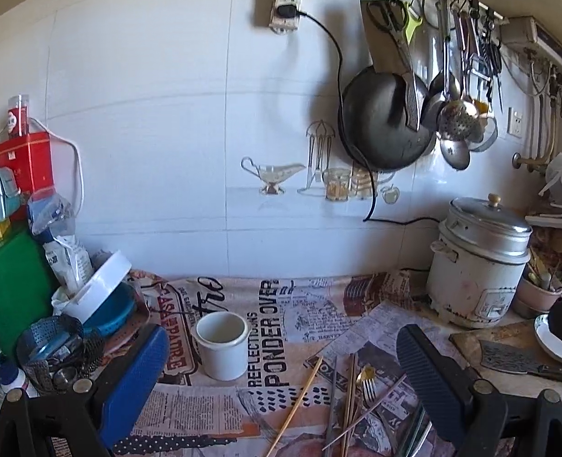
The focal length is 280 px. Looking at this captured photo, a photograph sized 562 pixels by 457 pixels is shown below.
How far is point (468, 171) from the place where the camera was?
65.0 centimetres

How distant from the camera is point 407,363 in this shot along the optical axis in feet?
0.303

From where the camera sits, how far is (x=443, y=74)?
1.526 feet

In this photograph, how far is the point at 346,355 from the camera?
1.628 feet

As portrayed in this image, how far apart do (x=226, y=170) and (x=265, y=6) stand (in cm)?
37.1

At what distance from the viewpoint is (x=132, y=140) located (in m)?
0.517

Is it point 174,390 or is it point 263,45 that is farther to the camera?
point 263,45

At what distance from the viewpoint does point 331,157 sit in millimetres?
593

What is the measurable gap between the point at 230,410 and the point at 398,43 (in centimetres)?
71.8

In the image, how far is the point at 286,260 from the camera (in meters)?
0.665

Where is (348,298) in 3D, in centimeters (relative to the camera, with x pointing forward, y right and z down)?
(68.1, 17.0, 17.6)

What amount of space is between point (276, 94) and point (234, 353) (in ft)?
1.608

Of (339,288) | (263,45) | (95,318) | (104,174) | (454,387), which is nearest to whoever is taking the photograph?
(454,387)

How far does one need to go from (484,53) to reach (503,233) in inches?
16.86

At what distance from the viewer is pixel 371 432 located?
33.1 centimetres

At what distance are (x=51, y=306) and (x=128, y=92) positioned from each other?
1.586ft

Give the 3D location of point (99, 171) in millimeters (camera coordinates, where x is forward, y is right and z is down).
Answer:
(524, -401, -133)

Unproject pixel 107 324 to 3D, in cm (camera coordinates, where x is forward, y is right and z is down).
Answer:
(45.6, -34.3, 18.2)

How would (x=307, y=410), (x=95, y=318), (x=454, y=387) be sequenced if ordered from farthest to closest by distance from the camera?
(x=95, y=318) > (x=307, y=410) > (x=454, y=387)

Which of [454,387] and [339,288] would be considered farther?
[339,288]

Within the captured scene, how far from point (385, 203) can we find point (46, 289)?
800mm

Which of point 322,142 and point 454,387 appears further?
point 322,142

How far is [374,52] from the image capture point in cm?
45.6
